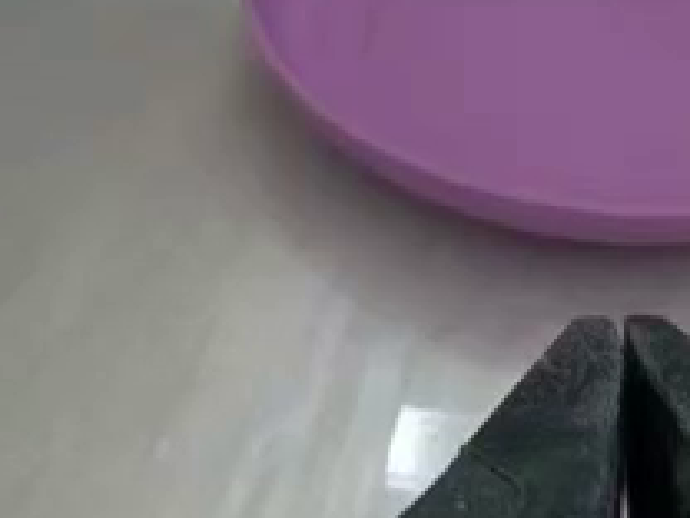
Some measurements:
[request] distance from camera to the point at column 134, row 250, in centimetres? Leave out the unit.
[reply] 27
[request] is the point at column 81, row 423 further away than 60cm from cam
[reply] no
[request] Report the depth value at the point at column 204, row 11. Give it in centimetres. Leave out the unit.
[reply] 35
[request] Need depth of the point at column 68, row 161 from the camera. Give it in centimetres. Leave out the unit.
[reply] 30
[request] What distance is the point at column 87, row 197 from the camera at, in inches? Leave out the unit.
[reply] 11
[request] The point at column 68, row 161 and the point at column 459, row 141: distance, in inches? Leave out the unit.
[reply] 4
